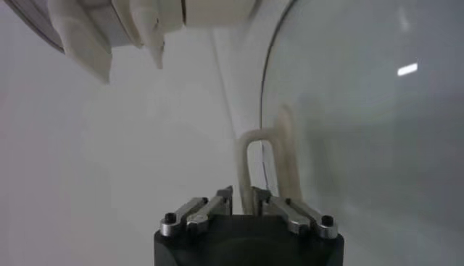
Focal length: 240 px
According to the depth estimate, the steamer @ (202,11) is 9.2 inches from the camera.
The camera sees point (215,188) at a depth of 23.1 inches.
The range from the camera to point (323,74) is 8.1 inches.
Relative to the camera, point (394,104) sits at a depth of 5.8 inches.
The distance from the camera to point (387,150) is 6.3 inches.
